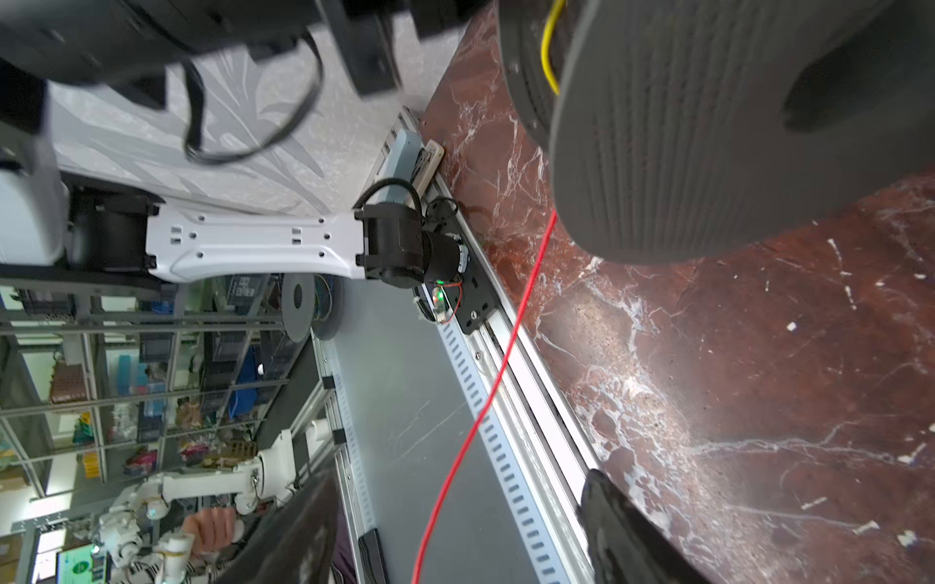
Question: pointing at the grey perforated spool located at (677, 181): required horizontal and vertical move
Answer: You'd go 73 mm to the right and 70 mm up.

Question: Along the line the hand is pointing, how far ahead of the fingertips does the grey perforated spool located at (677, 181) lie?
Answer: 48 mm ahead.

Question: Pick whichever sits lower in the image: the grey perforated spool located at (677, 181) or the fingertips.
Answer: The fingertips are lower in the image.

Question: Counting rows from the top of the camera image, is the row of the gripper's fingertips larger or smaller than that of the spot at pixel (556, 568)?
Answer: The row number is smaller for the gripper's fingertips.

